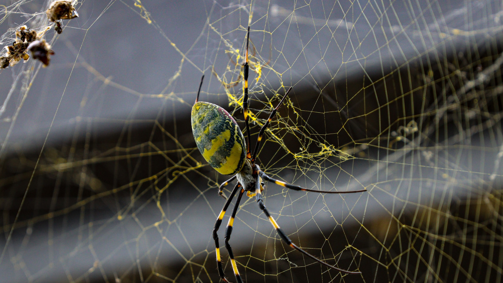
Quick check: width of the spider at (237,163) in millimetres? 42
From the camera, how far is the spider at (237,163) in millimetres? 88
